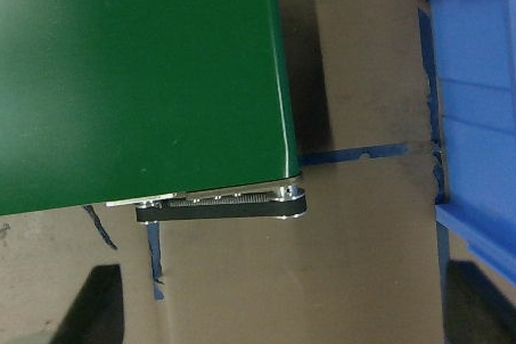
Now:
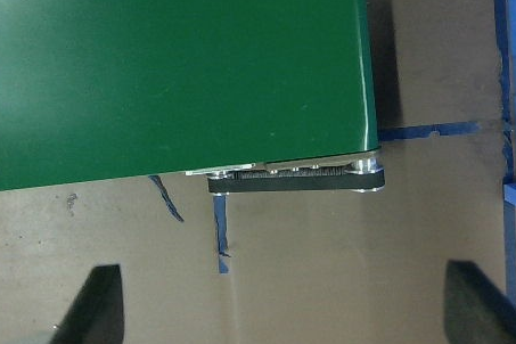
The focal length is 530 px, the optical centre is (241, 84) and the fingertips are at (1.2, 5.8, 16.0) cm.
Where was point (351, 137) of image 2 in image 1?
[270, 165]
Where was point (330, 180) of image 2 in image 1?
[254, 207]
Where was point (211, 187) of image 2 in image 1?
[139, 216]
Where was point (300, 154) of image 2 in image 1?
[222, 183]
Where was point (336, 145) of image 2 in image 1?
[256, 173]
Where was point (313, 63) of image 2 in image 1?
[232, 94]
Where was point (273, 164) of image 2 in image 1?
[197, 193]
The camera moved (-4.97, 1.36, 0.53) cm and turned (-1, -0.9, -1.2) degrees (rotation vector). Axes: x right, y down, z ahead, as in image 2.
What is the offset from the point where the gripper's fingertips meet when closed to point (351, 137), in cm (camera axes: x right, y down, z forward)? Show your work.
Match in image 1: (270, 165)
Lens distortion: small
Corrected for the turn = (270, 165) rotated by (1, 0.9, 1.2) degrees = (277, 156)
Disparity in x = 277 - 351 = -74 px
Pixels from centre = 277 - 241 = 36 px
Depth = (focal length * move right - pixels from centre * move ahead) / disparity = (530 * (-4.97) - 36 * 0.53) / (-74) = (-2634.1 - 19.08) / (-74) = -2653.18 / (-74) = 35.9 cm
Right of the camera = (x - centre x) * depth / focal length = (351 - 241) * 35.9 / 530 = 7.5 cm
Down from the camera = (y - centre y) * depth / focal length = (137 - 84) * 35.9 / 530 = 3.6 cm
Offset = (right, down, depth) - fingertips = (7.5, 3.6, 35.9) - (1.2, 5.8, 16.0) = (6.3, -2.2, 19.9) cm
Between the fingers? no
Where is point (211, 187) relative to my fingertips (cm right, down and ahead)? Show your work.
Match in image 1: (139, 216)
Lens distortion: small
Corrected for the turn = (139, 216) rotated by (1, 0.9, 1.2) degrees = (145, 204)
Disparity in x = 145 - 211 = -66 px
Pixels from centre = 145 - 241 = -96 px
Depth = (focal length * move right - pixels from centre * move ahead) / disparity = (530 * (-4.97) - (-96) * 0.53) / (-66) = (-2634.1 - (-50.88)) / (-66) = -2583.22 / (-66) = 39.1 cm
Right of the camera = (x - centre x) * depth / focal length = (211 - 241) * 39.1 / 530 = -2.2 cm
Down from the camera = (y - centre y) * depth / focal length = (187 - 84) * 39.1 / 530 = 7.6 cm
Offset = (right, down, depth) - fingertips = (-2.2, 7.6, 39.1) - (1.2, 5.8, 16.0) = (-3.4, 1.8, 23.1) cm
Between the fingers? no
